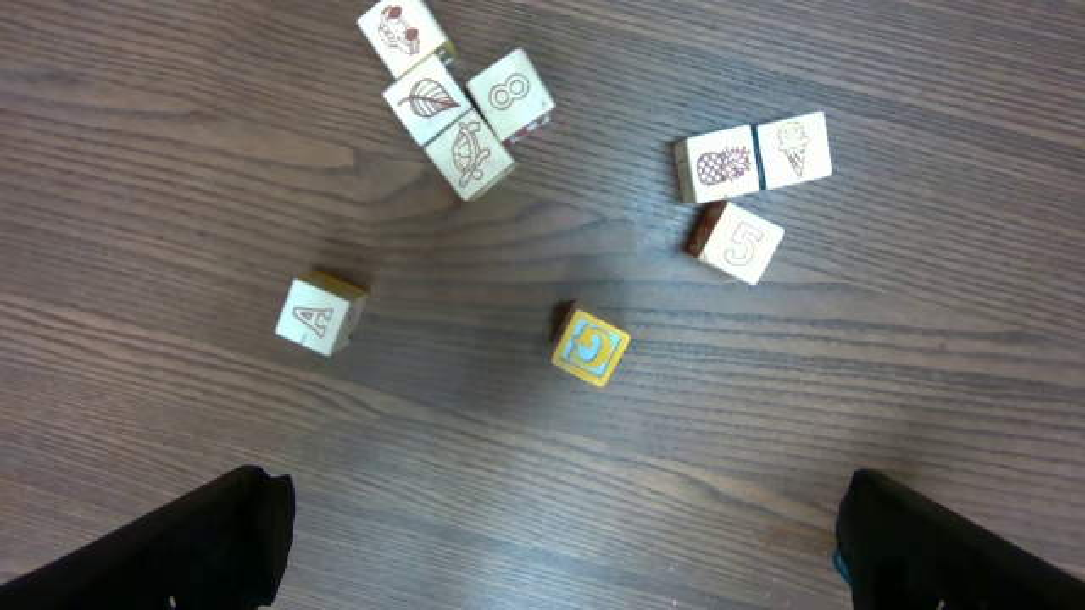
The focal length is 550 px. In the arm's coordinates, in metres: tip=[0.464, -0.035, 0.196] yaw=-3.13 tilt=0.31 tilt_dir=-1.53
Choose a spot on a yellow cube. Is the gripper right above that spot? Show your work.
Yellow cube: pixel (594, 341)
Going straight down, the gripper lands at: (546, 314)
Gap right in the picture ≈ 0.023 m
Gap up in the picture ≈ -0.008 m
Picture right, in the arm's axes = (cos(yaw), sin(yaw)) = (cos(-3.13), sin(-3.13)) = (-1.000, -0.012)
Picture up, in the arm's axes = (-sin(yaw), cos(yaw)) = (0.012, -1.000)
Move = gap right · picture right + gap up · picture up = 0.023 · (-1.000, -0.012) + (-0.008) · (0.012, -1.000) = (-0.023, 0.008) m
Target = tip + move = (0.464, -0.035) + (-0.023, 0.008) = (0.441, -0.027) m
Distance to move = √((-0.023)² + 0.008²) = 0.024 m
Lined up (within 0.02 m)? 0.024 ≥ 0.02, so no
